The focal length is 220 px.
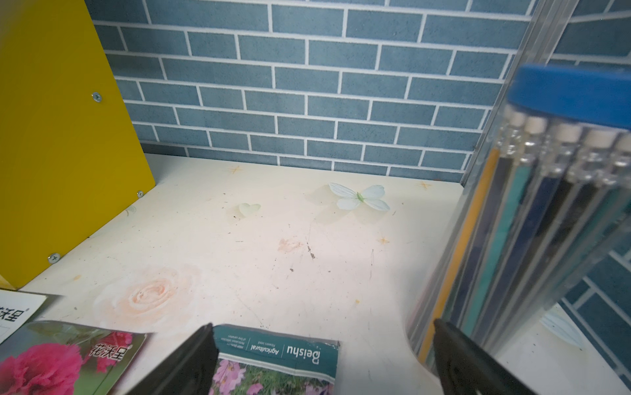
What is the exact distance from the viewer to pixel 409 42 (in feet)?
1.214

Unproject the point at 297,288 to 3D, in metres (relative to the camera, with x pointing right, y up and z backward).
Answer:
(-0.023, -0.085, -0.243)

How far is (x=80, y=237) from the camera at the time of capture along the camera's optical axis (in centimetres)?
27.2

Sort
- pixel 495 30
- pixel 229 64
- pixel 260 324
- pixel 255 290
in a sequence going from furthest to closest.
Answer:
pixel 229 64
pixel 495 30
pixel 255 290
pixel 260 324

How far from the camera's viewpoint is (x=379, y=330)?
8.36 inches

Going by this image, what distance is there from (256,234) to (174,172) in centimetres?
24.5

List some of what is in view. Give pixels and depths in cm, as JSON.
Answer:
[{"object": "teal-topped flower bag", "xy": [276, 359], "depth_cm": 18.4}, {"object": "blue cap", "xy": [573, 96], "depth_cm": 8.2}]

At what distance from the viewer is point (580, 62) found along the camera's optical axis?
314 millimetres

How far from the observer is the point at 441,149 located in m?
0.442

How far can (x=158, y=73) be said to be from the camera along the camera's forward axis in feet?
1.467

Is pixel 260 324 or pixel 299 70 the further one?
pixel 299 70

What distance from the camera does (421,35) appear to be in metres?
0.362

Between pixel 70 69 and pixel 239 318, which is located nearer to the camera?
pixel 239 318

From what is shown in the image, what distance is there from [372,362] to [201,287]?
0.183 metres

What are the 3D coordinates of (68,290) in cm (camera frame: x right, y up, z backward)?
(-25.6, -8.1, -22.6)

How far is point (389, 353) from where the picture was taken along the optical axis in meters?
0.196

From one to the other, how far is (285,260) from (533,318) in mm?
219

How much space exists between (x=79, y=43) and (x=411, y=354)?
467 mm
